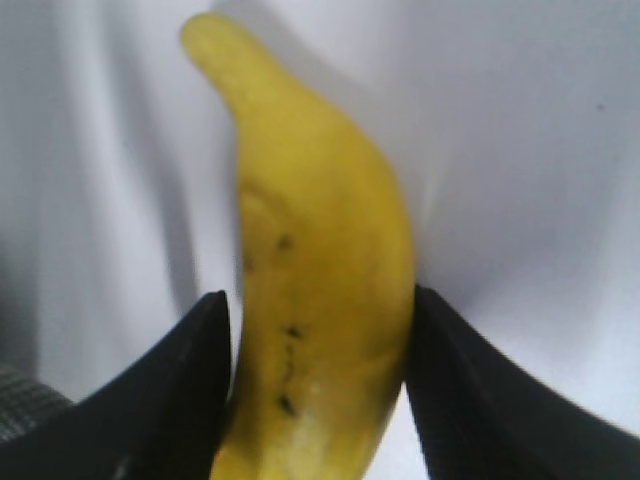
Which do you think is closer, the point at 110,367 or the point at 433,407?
the point at 433,407

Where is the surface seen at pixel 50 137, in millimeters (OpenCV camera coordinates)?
(-81, -25, 148)

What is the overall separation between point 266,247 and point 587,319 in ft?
0.255

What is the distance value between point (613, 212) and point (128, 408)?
0.103 metres

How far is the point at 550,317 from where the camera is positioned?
0.120 m

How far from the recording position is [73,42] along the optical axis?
13.7 centimetres

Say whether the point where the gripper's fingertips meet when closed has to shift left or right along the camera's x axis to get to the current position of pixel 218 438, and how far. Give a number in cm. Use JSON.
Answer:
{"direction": "left", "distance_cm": 2.1}

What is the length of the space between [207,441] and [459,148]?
8.3 cm

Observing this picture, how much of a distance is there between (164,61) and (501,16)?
83mm

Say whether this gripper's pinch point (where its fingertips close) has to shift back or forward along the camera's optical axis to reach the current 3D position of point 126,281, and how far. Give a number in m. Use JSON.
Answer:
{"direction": "forward", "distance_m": 0.034}

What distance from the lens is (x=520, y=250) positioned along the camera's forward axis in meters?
0.117

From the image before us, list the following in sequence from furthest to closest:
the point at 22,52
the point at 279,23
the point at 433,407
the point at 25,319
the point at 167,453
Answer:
the point at 25,319 > the point at 22,52 > the point at 279,23 > the point at 433,407 > the point at 167,453

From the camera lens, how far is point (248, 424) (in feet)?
0.352

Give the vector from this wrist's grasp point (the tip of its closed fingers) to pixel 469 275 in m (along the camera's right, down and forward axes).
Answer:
(0.038, -0.012, 0.001)

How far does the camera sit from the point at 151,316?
0.511ft

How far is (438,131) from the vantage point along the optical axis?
115 mm

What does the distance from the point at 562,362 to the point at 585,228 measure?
0.035 metres

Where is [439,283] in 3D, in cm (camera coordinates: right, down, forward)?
(3.0, 1.6, 12.6)

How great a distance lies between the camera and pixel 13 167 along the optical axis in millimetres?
156

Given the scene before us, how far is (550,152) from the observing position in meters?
0.109

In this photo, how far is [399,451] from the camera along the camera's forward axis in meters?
0.143

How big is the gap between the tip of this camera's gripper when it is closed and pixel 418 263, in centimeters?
3.0

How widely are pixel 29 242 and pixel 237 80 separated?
9.9 centimetres

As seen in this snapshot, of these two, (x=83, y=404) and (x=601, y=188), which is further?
(x=601, y=188)

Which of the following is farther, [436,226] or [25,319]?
[25,319]

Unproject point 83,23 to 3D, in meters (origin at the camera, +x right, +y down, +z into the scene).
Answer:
(-0.065, -0.054, 0.134)

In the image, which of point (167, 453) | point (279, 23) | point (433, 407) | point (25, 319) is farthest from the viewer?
point (25, 319)
